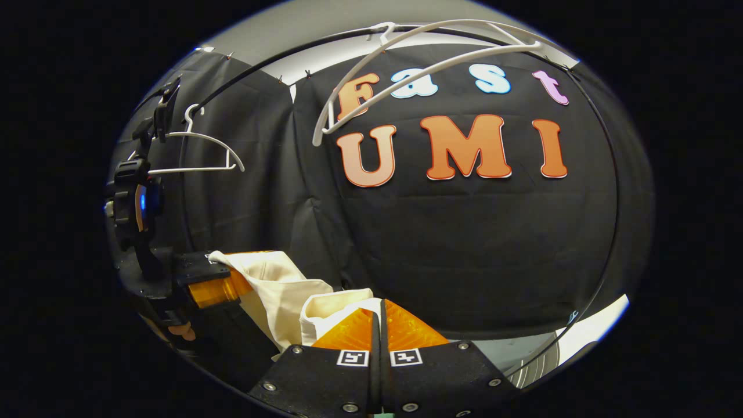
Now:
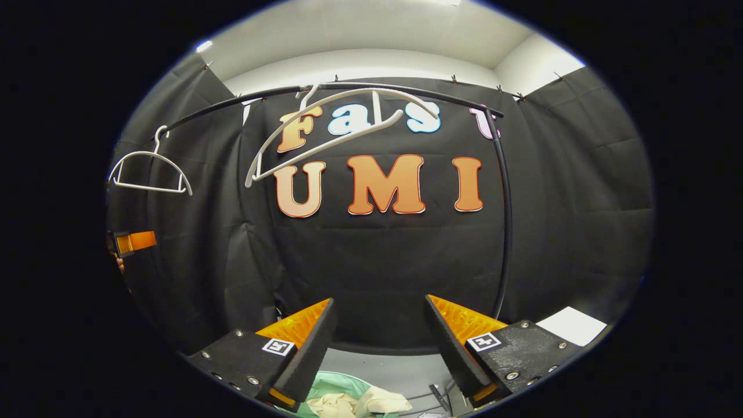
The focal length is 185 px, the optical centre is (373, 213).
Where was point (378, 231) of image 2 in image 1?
[461, 198]
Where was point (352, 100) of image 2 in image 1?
[411, 64]
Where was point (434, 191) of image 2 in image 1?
[518, 154]
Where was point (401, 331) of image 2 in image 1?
[474, 312]
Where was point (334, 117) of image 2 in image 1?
[394, 82]
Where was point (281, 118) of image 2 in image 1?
[335, 84]
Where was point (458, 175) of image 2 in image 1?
[540, 138]
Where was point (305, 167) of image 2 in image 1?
[373, 133]
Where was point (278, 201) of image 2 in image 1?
[346, 171]
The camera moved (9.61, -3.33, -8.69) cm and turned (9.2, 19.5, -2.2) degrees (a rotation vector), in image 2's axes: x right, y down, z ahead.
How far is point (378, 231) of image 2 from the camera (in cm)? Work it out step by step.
Same point in image 1: (461, 198)
Lens distortion: too large to triangulate
Depth by eye ≈ 90.9 cm
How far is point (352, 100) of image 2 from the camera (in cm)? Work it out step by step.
Same point in image 1: (411, 64)
Lens distortion: too large to triangulate
Depth by eye ≈ 92.7 cm
